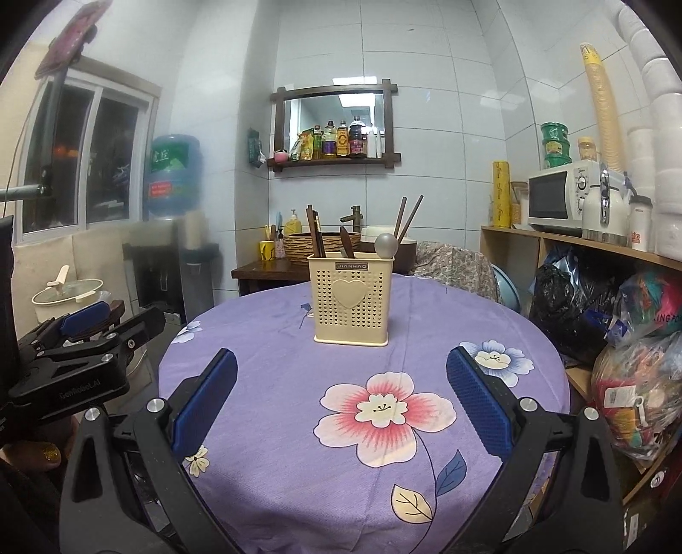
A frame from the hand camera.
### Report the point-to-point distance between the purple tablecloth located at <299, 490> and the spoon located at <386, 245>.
34.3 centimetres

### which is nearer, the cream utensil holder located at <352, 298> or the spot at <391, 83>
The cream utensil holder located at <352, 298>

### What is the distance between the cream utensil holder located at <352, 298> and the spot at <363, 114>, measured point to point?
135.4 centimetres

